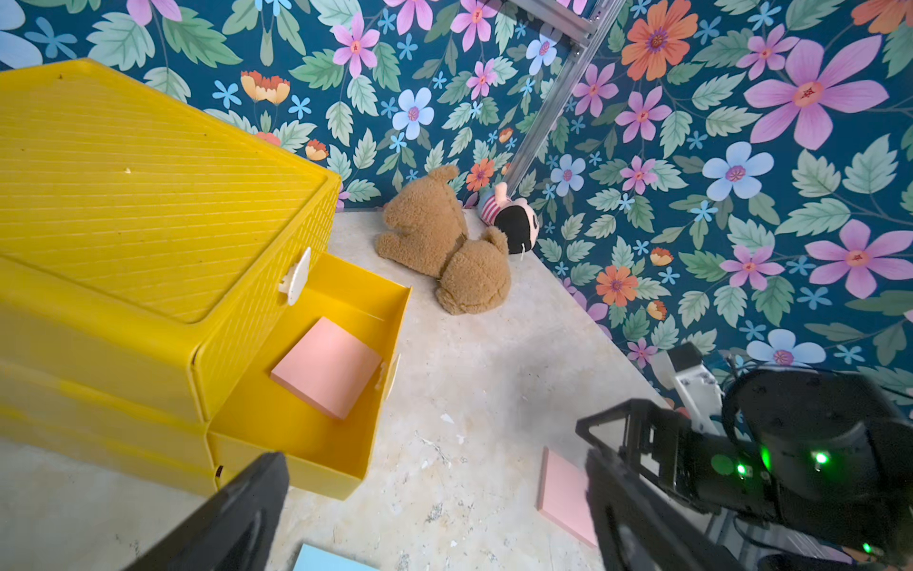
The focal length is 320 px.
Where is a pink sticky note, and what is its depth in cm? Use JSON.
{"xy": [328, 367], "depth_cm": 30.4}
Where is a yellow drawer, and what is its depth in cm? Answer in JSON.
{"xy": [160, 215], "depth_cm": 18.2}
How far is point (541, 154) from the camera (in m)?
0.82
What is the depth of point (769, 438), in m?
0.21
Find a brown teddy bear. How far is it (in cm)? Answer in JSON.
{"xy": [429, 244], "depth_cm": 50.9}
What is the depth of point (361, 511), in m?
0.32
